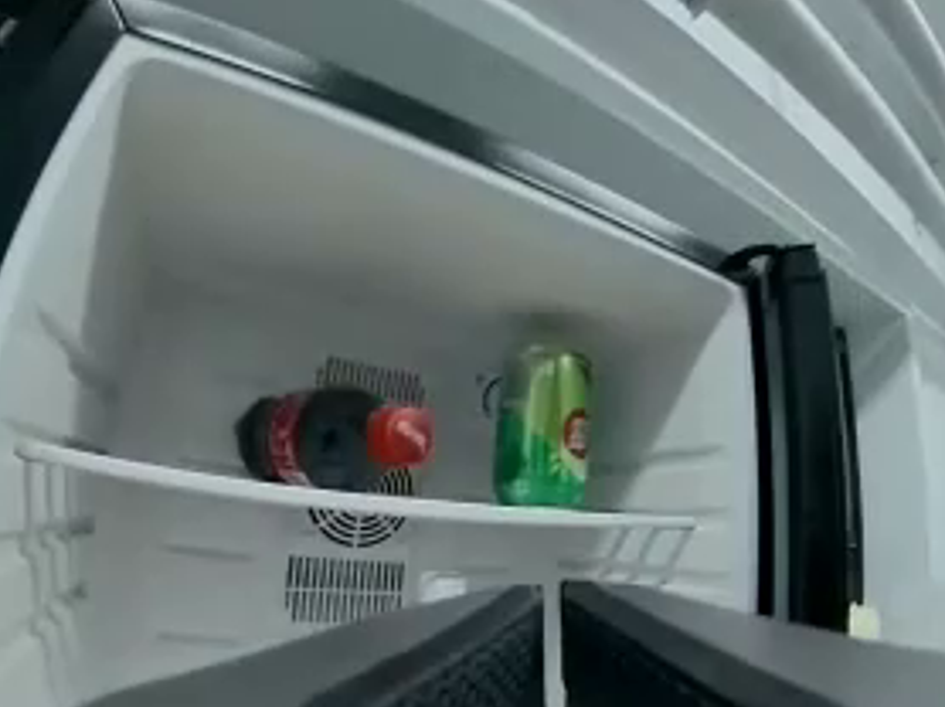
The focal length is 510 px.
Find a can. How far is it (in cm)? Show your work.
Location: (542, 426)
Edge pixels: (499, 422), (591, 428)
Span in pixels = sqrt((591 - 499)**2 + (428 - 422)**2) = 92 px
Real span ~ 6.1 cm
Depth = focal length * real span / span in pixels = 510 * 6.1 / 92 = 33.8 cm
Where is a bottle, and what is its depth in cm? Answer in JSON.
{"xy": [328, 433], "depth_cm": 23.5}
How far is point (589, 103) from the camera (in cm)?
95.4
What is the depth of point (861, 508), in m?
1.65
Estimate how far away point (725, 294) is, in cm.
33.4
